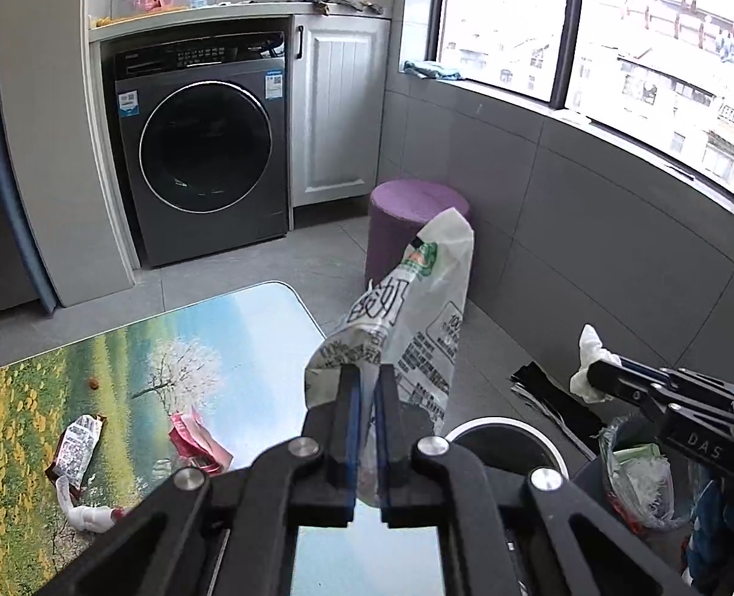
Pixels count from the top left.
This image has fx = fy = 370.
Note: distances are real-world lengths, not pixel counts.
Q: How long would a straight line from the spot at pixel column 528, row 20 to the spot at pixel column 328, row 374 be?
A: ~124.1 centimetres
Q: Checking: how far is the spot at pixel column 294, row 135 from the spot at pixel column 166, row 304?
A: ~77.4 centimetres
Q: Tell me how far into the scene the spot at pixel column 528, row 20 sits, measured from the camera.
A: ~82.3 centimetres
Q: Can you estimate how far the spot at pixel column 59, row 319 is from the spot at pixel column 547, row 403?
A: ~164.7 centimetres
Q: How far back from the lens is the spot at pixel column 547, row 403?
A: ~92.2 centimetres
